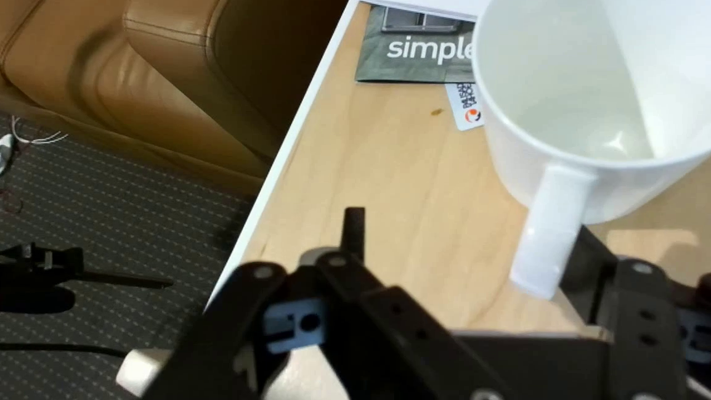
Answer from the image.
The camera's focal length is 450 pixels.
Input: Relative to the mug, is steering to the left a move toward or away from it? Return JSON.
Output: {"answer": "away from"}
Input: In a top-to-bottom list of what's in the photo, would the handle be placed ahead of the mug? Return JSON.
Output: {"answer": "no"}
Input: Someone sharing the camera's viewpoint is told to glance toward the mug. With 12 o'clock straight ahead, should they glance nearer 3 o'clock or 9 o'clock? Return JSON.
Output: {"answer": "3 o'clock"}
